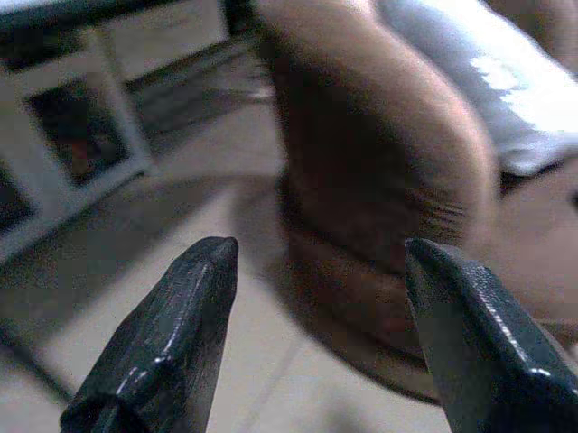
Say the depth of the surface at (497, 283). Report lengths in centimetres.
The surface at (497, 283) sits about 7.2 cm away.
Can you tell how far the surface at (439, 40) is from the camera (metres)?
Somewhere near 0.593 m.
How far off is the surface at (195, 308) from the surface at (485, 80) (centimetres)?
62.5 cm
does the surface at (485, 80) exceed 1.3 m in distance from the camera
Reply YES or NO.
NO
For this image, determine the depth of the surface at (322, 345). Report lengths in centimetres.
That's 83.6 cm.
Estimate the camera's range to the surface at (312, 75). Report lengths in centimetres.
It's 43.0 cm away.
